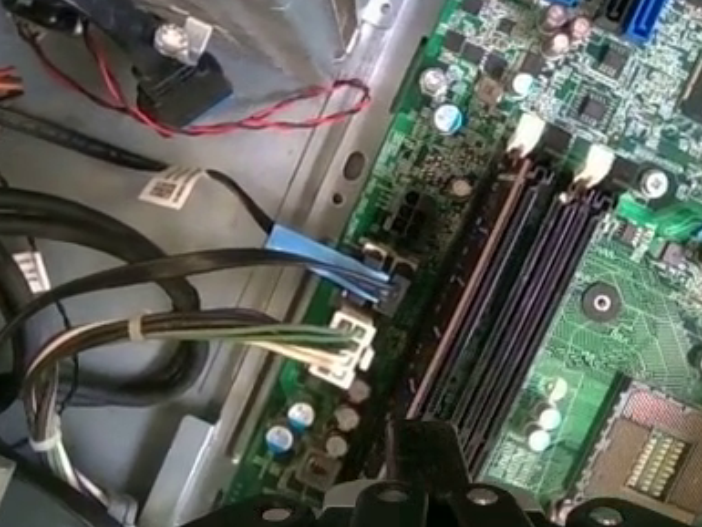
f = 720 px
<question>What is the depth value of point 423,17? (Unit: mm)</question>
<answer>~216 mm</answer>
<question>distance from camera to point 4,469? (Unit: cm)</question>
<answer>~18.3 cm</answer>
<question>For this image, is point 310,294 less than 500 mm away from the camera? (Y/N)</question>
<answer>Y</answer>
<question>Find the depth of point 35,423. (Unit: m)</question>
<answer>~0.189 m</answer>
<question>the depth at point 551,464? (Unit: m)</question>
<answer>~0.226 m</answer>
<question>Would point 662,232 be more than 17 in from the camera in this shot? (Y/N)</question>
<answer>N</answer>
